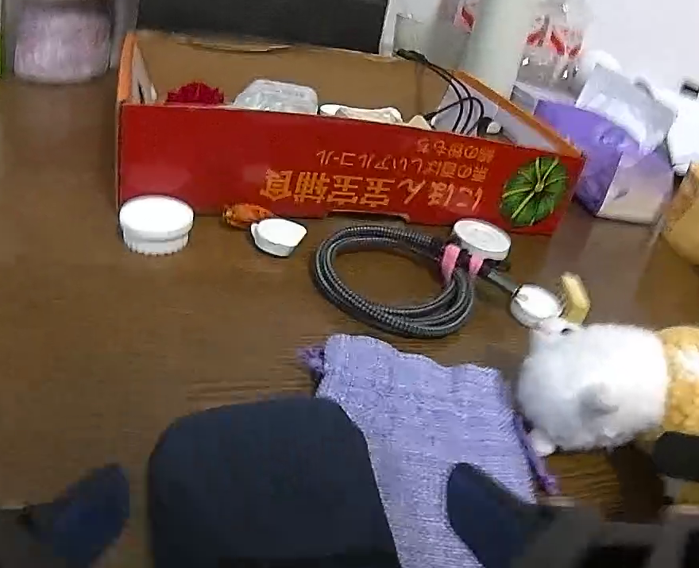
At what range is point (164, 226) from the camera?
30.8 cm

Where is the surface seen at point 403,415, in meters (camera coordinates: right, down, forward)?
(0.023, 0.053, 0.238)

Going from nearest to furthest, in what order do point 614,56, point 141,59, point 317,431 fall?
point 317,431 < point 141,59 < point 614,56

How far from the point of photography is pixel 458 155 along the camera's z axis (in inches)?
14.75

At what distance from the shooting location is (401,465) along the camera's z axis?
218mm

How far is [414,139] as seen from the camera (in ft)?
1.168

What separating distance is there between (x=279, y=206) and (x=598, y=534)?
300 mm

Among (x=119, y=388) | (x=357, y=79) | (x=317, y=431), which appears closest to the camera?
(x=317, y=431)

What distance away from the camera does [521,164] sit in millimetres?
393

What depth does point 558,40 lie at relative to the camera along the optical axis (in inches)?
27.44

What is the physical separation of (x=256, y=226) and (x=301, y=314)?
70 millimetres

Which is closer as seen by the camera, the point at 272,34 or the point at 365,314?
the point at 365,314

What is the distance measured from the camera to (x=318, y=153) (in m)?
0.345

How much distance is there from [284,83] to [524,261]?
0.282 m

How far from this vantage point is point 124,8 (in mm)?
586

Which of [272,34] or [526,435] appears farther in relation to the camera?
[272,34]

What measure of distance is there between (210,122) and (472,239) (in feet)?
0.595

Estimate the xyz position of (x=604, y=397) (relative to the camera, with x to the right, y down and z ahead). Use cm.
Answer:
(10.4, 4.4, 22.2)

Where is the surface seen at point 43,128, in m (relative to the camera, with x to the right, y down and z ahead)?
(-0.251, -0.134, 0.436)

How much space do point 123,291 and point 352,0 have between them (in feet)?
1.417

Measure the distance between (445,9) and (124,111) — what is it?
52.8 cm

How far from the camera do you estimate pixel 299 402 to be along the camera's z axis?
20.8 cm

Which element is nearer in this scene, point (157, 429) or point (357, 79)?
point (157, 429)
